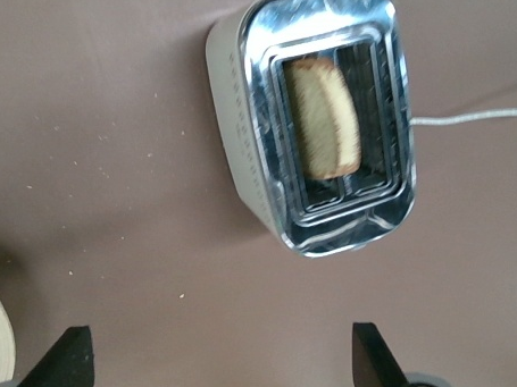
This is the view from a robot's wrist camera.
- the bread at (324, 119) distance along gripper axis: 211 mm
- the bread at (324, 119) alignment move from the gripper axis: 72 mm to the right and 79 mm up
